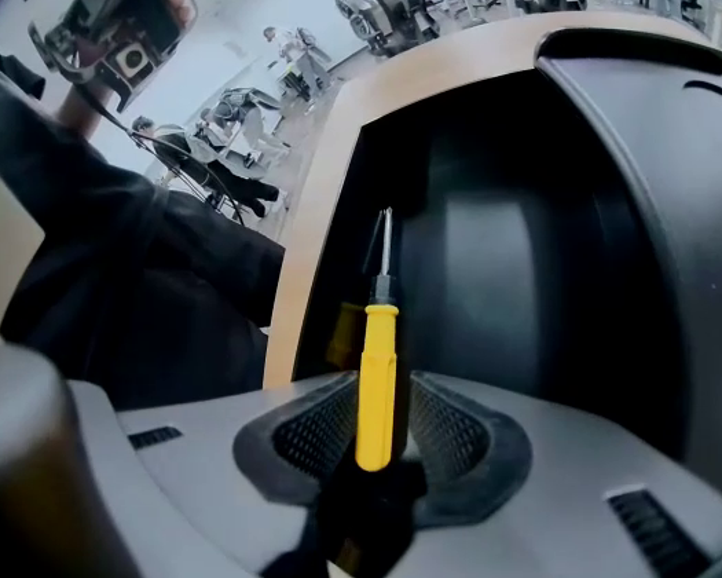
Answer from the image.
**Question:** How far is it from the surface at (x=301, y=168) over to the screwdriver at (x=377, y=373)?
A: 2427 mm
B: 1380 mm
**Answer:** A

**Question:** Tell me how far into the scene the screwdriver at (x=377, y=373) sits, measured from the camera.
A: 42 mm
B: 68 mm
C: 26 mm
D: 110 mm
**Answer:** D

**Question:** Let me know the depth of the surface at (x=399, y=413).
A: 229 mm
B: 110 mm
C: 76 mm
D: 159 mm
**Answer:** B

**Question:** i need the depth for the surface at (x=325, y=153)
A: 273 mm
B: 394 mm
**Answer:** A

